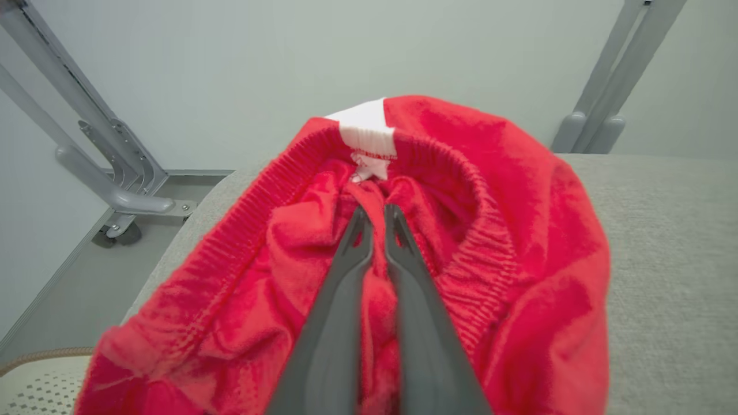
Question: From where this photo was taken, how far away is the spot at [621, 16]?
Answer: Around 38.5 centimeters.

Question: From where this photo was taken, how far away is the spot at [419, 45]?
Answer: Around 45.9 centimeters.

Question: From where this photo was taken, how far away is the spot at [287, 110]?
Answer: Around 59.2 centimeters.

